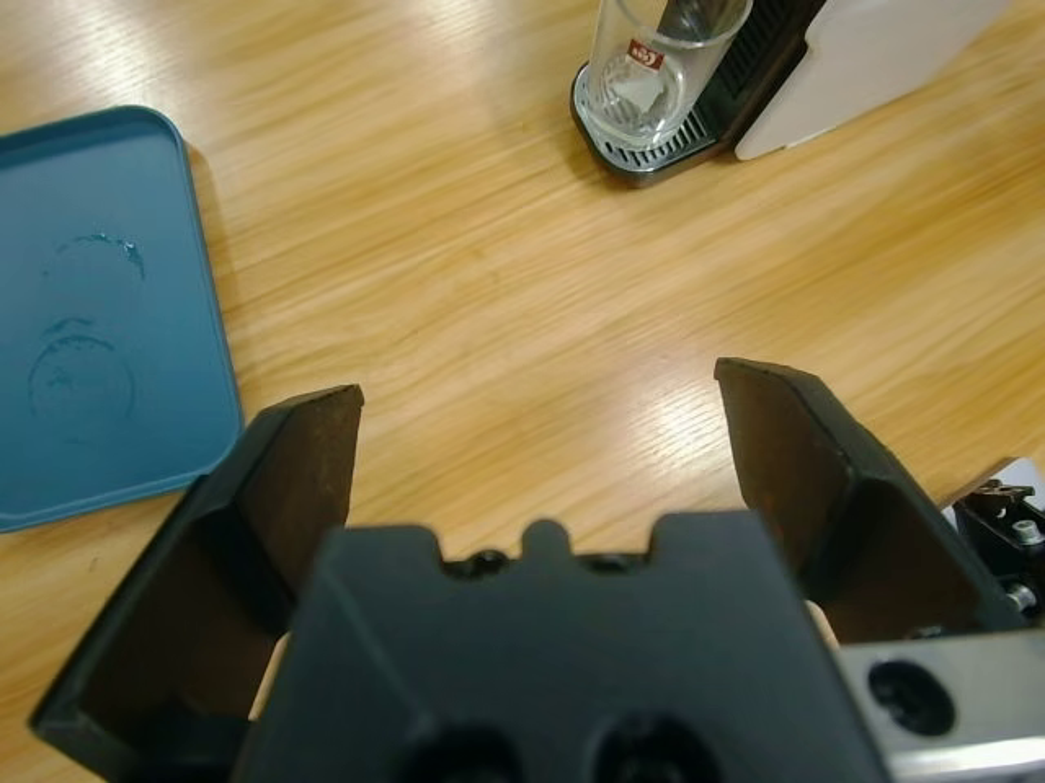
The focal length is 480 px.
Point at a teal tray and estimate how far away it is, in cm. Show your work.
Location: (98, 361)
Edge pixels: (120, 108), (120, 503)
Span in the image = 503 - 108 = 395 px
Physical span ≈ 23.8 cm
Distance from the camera = focal length * physical span / span in the image = 480 * 23.8 / 395 = 28.9 cm
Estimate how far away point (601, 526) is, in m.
0.304
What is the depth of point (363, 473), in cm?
29.2
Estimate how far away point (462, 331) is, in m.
0.307
